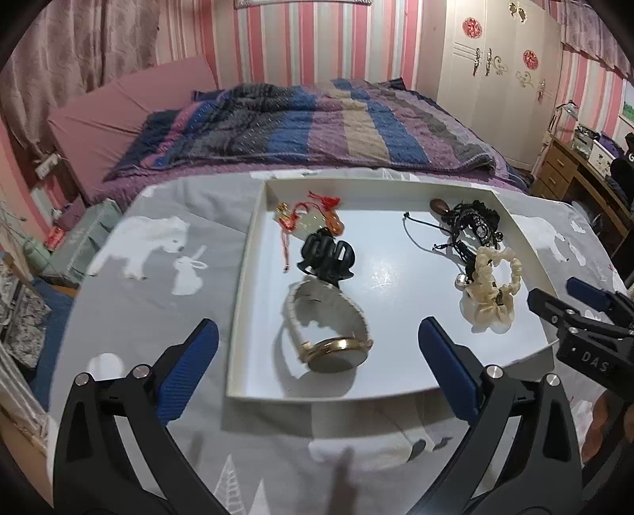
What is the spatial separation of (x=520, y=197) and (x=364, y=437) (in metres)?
0.488

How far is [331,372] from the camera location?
6.34 inches

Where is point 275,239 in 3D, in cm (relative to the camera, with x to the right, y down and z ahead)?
(-4.4, -1.4, 26.2)

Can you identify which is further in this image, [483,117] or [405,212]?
[483,117]

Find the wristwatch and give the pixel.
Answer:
(329,337)

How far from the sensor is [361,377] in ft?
0.554

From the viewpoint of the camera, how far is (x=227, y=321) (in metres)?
0.198

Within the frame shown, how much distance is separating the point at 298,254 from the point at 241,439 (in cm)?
18.1

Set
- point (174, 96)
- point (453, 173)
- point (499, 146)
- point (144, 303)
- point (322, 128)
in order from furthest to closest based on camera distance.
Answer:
point (499, 146) → point (174, 96) → point (322, 128) → point (453, 173) → point (144, 303)

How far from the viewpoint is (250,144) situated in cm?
92.5

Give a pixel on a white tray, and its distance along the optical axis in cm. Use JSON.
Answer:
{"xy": [254, 254], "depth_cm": 22.8}

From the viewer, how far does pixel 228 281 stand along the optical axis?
22.5 centimetres

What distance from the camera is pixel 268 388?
0.162m

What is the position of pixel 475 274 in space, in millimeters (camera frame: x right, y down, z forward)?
(163, 23, 212)

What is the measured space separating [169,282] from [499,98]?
109.34 inches

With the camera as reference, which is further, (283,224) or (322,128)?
(322,128)

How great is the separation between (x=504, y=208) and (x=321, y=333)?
298 mm

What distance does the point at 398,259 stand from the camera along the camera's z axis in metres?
0.247

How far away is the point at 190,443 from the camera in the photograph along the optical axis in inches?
4.89
